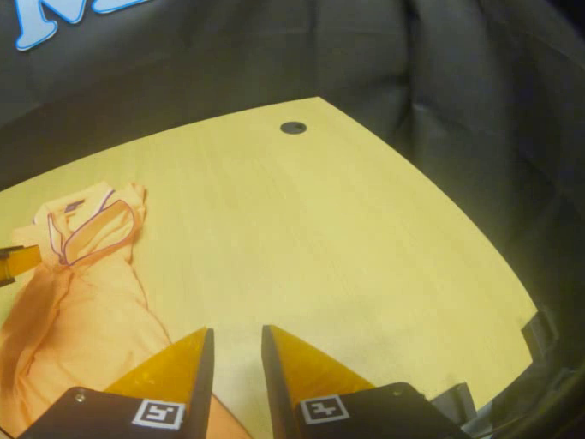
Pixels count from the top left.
Do you have the shirt in sight? True or false?
True.
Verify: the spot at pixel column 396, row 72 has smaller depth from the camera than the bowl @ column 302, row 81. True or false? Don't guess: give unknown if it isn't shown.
unknown
